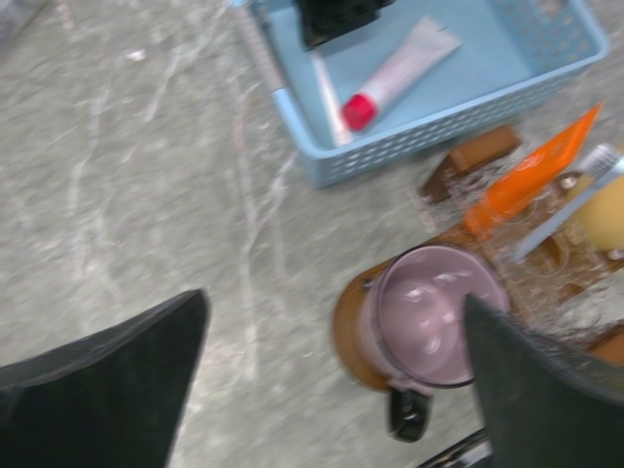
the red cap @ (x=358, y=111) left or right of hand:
right
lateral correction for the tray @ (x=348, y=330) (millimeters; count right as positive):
3
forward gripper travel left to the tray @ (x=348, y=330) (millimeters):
89
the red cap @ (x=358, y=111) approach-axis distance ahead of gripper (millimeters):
265
